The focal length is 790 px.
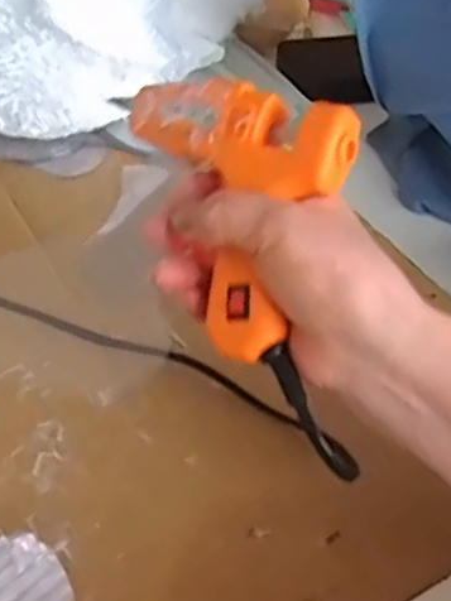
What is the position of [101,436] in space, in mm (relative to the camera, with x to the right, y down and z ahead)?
(-60, 66, 387)

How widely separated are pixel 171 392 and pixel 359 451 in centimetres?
10.0

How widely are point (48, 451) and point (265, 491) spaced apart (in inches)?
4.09

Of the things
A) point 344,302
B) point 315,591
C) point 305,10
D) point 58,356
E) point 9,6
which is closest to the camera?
point 344,302

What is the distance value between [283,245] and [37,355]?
174 mm

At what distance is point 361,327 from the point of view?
0.304 metres

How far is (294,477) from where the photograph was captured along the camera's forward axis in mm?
371

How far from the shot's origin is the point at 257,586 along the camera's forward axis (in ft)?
1.111

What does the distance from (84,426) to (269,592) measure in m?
0.120

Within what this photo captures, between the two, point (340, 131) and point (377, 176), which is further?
point (377, 176)

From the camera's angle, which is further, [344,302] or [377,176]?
[377,176]

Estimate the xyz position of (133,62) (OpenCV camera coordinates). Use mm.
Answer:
(-64, -164, 543)

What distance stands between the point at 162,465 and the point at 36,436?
63 millimetres

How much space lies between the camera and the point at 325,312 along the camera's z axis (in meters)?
0.309

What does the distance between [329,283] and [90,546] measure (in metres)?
0.154

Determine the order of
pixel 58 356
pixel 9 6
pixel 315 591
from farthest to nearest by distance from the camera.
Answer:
1. pixel 9 6
2. pixel 58 356
3. pixel 315 591

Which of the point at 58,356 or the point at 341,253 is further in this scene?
the point at 58,356

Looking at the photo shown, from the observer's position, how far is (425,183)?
1.765 feet

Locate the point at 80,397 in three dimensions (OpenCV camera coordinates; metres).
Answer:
(-0.073, 0.049, 0.403)

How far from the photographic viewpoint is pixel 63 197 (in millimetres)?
531

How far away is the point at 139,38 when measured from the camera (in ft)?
1.802

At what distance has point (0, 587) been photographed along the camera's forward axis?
323mm

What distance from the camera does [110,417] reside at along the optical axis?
395 mm
